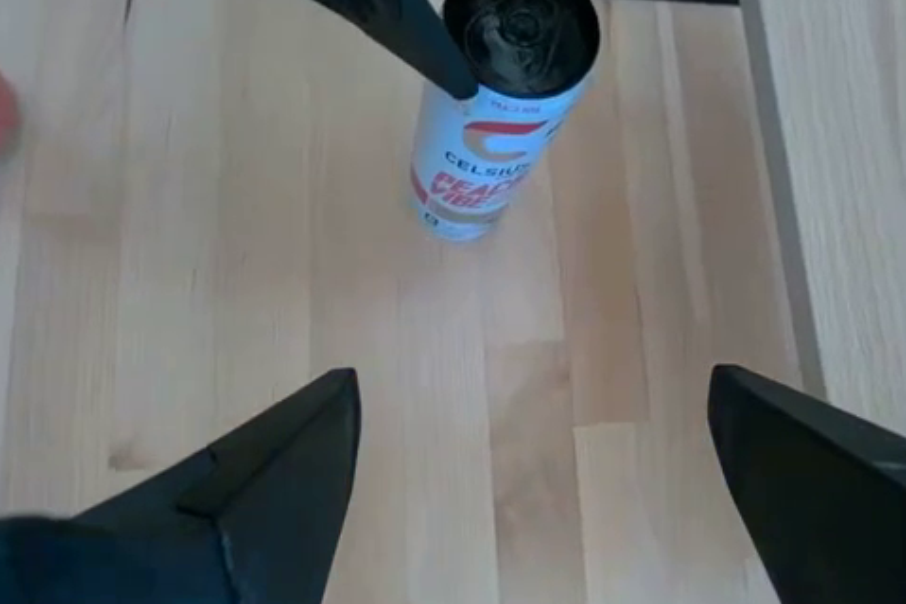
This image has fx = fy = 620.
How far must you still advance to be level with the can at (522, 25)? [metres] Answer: 0.132 m
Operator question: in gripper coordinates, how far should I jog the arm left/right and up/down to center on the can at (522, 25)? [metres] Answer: right 0.005 m and up 0.070 m
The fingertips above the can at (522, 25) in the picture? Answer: no
